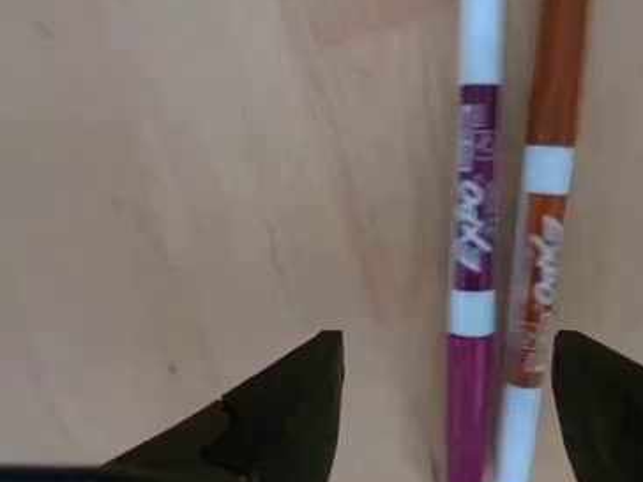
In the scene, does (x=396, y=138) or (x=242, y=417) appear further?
(x=396, y=138)

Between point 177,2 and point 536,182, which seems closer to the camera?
point 536,182

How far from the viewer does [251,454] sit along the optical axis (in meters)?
0.063

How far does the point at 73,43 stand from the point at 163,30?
0.024m

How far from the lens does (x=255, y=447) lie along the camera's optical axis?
64 mm

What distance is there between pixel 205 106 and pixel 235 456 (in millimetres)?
109

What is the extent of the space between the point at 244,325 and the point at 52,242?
0.057 m

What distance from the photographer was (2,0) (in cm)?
15.8

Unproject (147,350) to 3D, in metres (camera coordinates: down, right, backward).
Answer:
(0.030, -0.047, -0.164)

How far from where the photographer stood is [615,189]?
0.135 m

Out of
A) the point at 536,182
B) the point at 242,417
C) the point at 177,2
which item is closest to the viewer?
the point at 242,417

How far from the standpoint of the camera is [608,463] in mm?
76

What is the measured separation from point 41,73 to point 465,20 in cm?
10.9

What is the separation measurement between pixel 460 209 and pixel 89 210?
9.8 centimetres

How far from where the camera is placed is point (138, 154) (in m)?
0.158

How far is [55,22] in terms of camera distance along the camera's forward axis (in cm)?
15.7

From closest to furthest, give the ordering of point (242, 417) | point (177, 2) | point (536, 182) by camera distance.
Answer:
point (242, 417)
point (536, 182)
point (177, 2)

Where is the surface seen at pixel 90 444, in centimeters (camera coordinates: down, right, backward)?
(5.9, -6.6, -17.2)

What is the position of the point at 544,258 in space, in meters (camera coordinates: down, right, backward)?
(0.004, 0.053, -0.131)

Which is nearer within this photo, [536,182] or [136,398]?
[536,182]

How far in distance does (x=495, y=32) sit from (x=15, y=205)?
0.133 m

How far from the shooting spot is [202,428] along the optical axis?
0.070m

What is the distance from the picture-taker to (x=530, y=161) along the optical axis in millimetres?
130
